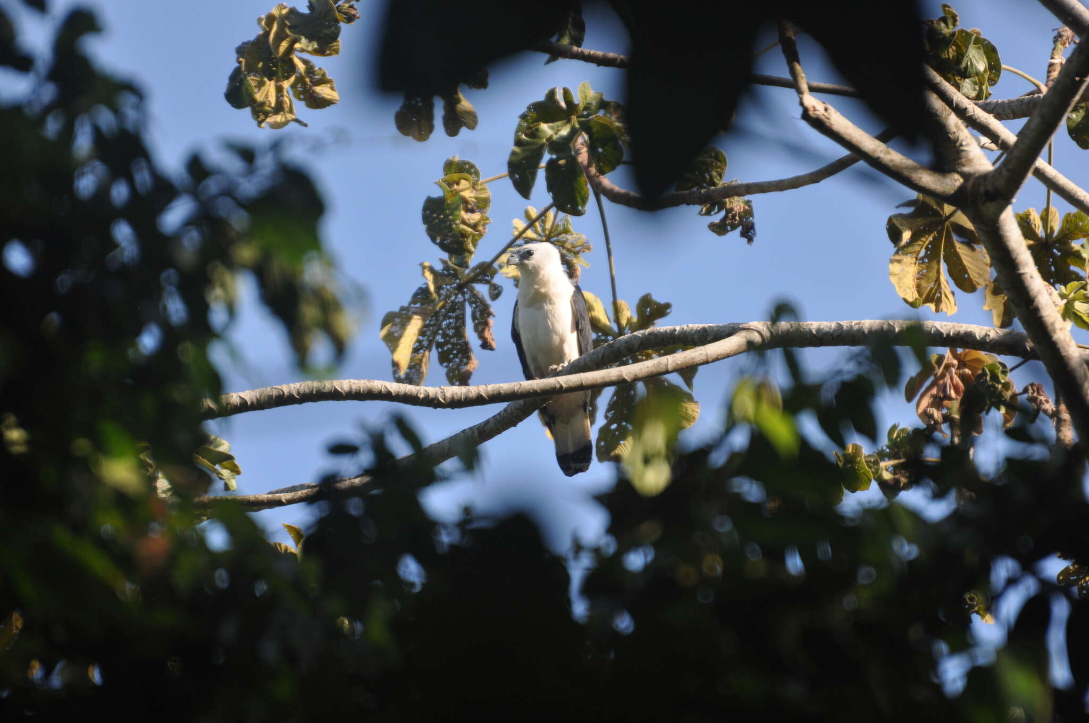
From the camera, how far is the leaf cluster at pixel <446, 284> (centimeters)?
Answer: About 246.6 cm
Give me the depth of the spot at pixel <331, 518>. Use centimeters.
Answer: About 103.7 cm
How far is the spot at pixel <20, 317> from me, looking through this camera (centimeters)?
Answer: About 95.0 cm
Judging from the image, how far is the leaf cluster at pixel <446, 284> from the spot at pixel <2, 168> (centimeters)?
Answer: About 155.9 cm
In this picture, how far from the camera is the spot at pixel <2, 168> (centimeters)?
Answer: About 92.2 cm
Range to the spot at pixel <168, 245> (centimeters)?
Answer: About 97.2 cm
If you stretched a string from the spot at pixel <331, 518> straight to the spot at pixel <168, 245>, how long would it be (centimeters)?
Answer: About 27.7 cm
